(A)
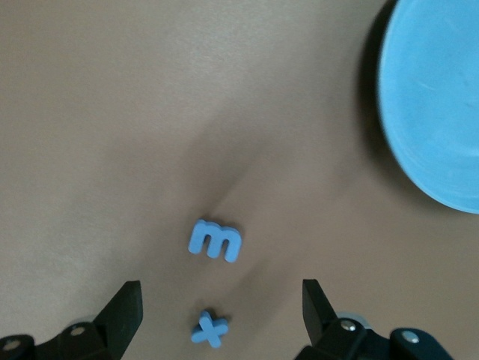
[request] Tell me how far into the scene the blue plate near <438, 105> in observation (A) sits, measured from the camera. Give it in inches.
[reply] around 8.3 in
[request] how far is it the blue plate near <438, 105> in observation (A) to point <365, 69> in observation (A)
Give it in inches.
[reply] around 2.5 in
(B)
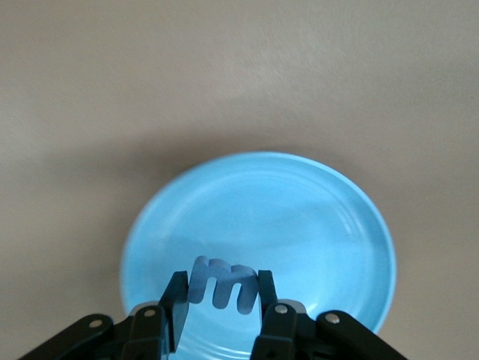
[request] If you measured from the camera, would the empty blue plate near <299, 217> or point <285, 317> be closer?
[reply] point <285, 317>
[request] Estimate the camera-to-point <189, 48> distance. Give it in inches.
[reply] around 7.6 in
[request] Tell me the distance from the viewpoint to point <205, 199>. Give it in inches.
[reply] around 8.3 in
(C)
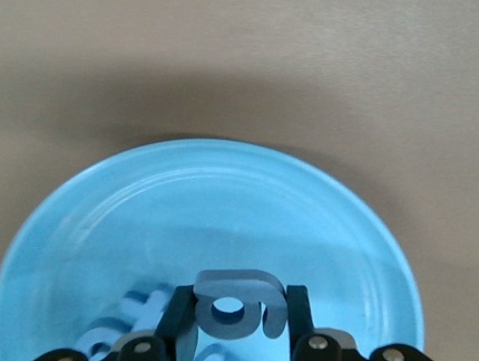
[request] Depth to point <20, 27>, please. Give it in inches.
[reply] around 7.7 in
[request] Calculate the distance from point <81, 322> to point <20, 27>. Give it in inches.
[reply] around 5.7 in
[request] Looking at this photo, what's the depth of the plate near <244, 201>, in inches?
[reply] around 8.0 in
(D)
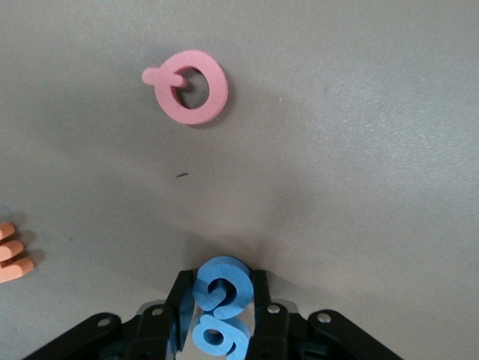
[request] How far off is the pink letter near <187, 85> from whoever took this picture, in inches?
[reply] around 5.5 in
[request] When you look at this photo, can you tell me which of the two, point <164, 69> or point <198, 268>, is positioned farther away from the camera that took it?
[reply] point <198, 268>
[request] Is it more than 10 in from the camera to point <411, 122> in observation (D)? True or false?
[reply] false
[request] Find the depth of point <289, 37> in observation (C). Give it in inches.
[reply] around 7.4 in
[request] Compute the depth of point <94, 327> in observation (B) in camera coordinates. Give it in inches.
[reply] around 4.1 in
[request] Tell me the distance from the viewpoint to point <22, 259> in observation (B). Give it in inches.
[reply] around 8.8 in
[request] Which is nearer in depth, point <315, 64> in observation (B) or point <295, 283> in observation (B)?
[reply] point <315, 64> in observation (B)
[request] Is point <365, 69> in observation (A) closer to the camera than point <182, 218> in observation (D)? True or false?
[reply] false
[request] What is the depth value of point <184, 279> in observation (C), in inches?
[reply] around 8.6 in
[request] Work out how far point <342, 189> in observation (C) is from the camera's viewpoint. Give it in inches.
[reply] around 7.1 in
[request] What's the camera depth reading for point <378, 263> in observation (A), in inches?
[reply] around 9.4 in
